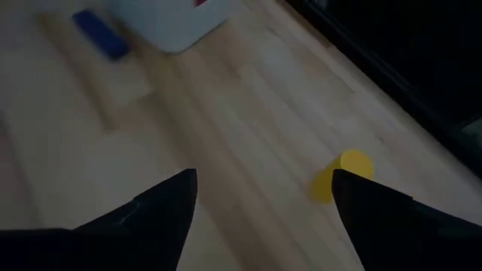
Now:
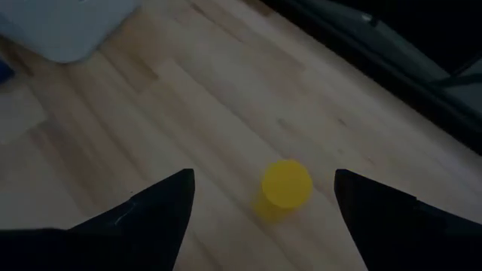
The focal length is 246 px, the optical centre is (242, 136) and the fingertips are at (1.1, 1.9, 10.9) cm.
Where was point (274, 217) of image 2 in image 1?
[328, 200]
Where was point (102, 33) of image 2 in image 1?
[200, 34]
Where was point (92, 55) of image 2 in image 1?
[188, 49]
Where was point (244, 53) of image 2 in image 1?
[308, 72]
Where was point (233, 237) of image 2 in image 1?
[296, 211]
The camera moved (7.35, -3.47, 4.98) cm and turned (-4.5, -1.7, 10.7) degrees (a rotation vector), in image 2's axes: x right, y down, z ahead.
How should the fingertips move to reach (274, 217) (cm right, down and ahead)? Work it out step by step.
Match in image 1: (328, 200)
Lens distortion: small
With the camera's turn undone = (328, 200) rotated by (4.5, 1.7, -10.7) degrees = (344, 163)
Disparity in x = 344 - 274 = 70 px
Pixels from centre = 344 - 242 = 102 px
Depth = (focal length * move right - pixels from centre * move ahead) / disparity = (246 * 7.35 - 102 * 4.98) / 70 = (1808.1 - 507.96) / 70 = 1300.14 / 70 = 18.6 cm
Right of the camera = (x - centre x) * depth / focal length = (274 - 242) * 18.6 / 246 = 2.4 cm
Down from the camera = (y - centre y) * depth / focal length = (217 - 136) * 18.6 / 246 = 6.1 cm
From the fingertips = (right, down, depth) - fingertips = (2.4, 6.1, 18.6) - (1.1, 1.9, 10.9) = (1.3, 4.2, 7.7) cm
Between the fingers? no
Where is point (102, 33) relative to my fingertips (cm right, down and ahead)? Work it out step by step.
Match in image 1: (200, 34)
Lens distortion: small
With the camera's turn undone = (200, 34) rotated by (4.5, 1.7, -10.7) degrees = (186, 21)
Disparity in x = 186 - 102 = 84 px
Pixels from centre = 186 - 242 = -56 px
Depth = (focal length * move right - pixels from centre * move ahead) / disparity = (246 * 7.35 - (-56) * 4.98) / 84 = (1808.1 - (-278.88)) / 84 = 2086.98 / 84 = 24.8 cm
Right of the camera ≈ -14.3 cm
Down from the camera ≈ -10.6 cm
From the fingertips = (right, down, depth) - fingertips = (-14.3, -10.6, 24.8) - (1.1, 1.9, 10.9) = (-15.4, -12.5, 13.9) cm
Between the fingers? no
